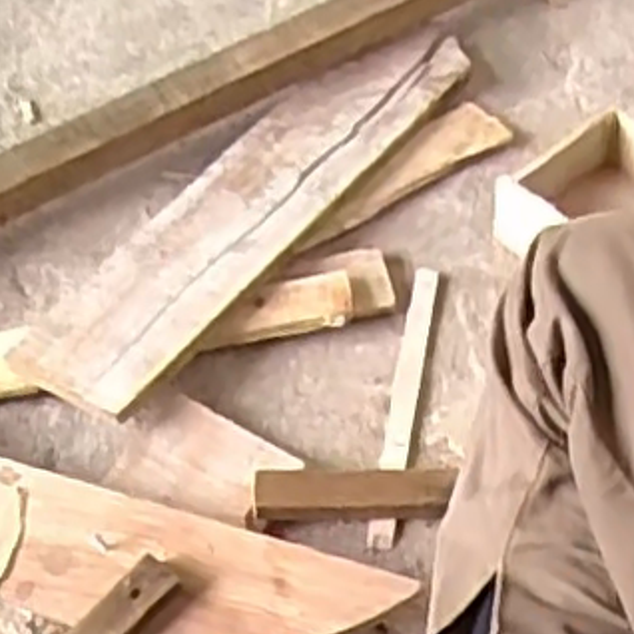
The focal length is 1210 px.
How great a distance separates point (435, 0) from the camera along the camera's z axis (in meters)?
1.197

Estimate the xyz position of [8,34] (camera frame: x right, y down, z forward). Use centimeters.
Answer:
(-32.0, -29.0, 128.2)

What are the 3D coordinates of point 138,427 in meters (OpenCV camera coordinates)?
(-0.138, 0.086, 0.928)

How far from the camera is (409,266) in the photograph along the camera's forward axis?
1.043 meters

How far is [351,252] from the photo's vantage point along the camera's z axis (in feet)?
3.409

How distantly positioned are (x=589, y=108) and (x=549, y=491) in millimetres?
634

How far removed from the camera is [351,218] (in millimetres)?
1061

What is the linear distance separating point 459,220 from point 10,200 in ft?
1.283

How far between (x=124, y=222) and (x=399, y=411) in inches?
13.30

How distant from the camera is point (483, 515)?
0.617 meters

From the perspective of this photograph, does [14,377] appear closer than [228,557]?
No

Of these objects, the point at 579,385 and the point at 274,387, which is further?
the point at 274,387

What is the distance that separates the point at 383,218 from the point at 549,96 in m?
0.231

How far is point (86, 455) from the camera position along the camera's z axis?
927mm

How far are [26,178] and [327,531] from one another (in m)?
0.425

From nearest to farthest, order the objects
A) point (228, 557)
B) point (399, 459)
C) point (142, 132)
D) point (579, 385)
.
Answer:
point (579, 385), point (228, 557), point (399, 459), point (142, 132)

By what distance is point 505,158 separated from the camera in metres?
1.101

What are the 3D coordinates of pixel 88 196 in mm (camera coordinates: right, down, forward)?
(-206, -107, 1104)

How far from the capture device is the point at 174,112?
1.110 meters

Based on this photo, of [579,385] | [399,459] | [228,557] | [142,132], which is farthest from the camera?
[142,132]

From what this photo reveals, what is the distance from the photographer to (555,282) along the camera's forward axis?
0.610m

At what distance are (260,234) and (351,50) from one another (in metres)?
0.239

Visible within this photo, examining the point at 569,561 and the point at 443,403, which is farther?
the point at 443,403
